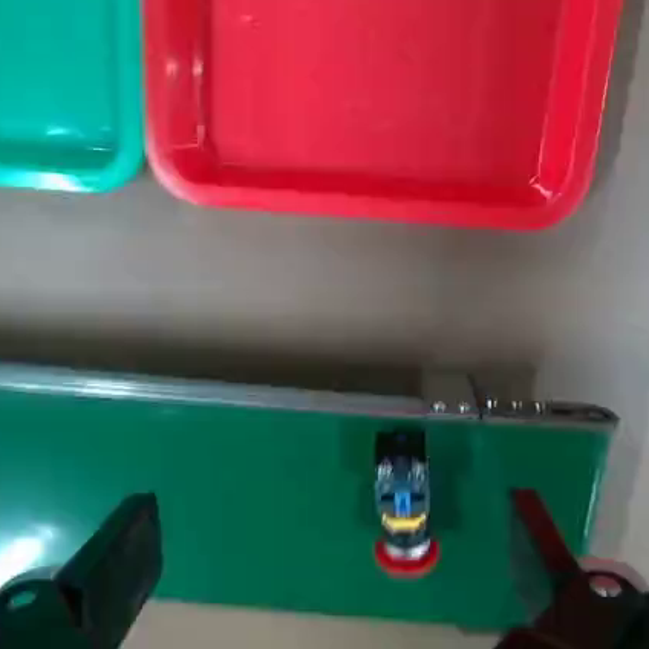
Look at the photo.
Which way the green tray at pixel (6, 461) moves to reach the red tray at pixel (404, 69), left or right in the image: right.
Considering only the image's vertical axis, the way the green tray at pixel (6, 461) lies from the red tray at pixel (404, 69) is down.
